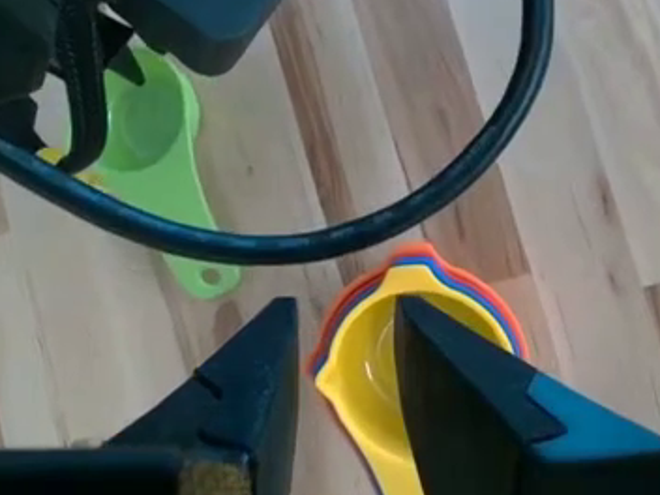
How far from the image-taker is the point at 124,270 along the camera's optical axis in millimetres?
332

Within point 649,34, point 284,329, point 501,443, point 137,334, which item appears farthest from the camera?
point 137,334

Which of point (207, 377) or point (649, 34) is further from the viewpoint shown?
point (649, 34)

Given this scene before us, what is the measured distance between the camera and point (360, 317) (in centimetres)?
24.6

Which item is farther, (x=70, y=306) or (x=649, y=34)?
(x=70, y=306)

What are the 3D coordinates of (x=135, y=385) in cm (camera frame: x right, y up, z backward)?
(-10.8, -7.6, -33.3)

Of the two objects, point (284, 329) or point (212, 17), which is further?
point (212, 17)

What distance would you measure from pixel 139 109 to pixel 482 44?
17.9 cm

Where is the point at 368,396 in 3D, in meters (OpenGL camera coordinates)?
(0.015, -0.061, -0.255)

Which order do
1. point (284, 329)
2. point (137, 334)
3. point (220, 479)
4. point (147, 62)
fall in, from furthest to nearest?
point (137, 334) > point (147, 62) > point (284, 329) > point (220, 479)

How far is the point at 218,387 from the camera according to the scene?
0.070 metres

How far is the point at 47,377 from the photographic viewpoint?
1.127 feet

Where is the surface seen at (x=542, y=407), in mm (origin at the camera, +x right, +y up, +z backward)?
(23, -17, -68)

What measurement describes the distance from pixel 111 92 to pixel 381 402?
21.3 cm

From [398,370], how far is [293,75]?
9.34 inches

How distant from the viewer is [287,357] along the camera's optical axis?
0.268ft

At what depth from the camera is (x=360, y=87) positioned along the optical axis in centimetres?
30.5

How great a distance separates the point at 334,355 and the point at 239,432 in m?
0.189

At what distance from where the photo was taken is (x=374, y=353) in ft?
0.841

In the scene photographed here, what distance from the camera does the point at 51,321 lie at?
0.342m

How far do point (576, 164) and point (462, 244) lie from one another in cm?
6.4

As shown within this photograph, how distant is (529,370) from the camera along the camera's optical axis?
7.8 cm

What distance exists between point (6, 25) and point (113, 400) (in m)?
0.278
